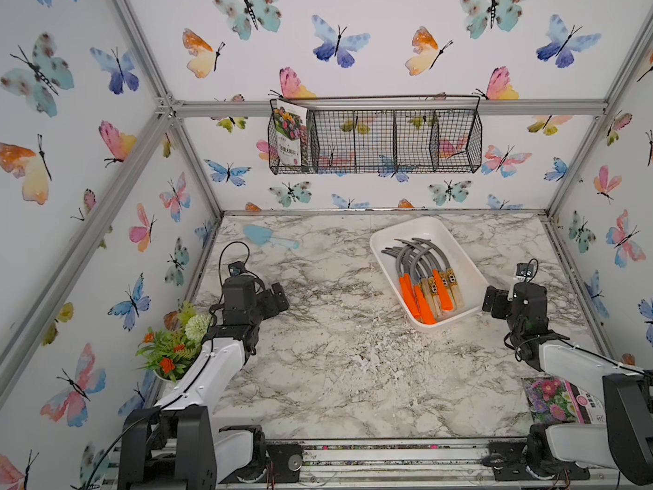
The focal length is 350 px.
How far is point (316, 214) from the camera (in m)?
1.25
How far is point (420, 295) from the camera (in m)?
0.98
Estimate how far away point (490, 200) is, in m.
1.25
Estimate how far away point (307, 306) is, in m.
1.00
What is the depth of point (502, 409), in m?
0.83
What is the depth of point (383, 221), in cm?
121.5
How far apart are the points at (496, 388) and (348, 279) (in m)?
0.49
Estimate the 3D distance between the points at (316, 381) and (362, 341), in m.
0.15
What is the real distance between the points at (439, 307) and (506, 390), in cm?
25.7
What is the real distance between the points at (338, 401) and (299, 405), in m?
0.09
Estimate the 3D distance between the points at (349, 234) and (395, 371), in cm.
47.8
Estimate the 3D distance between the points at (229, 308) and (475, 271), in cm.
65.7
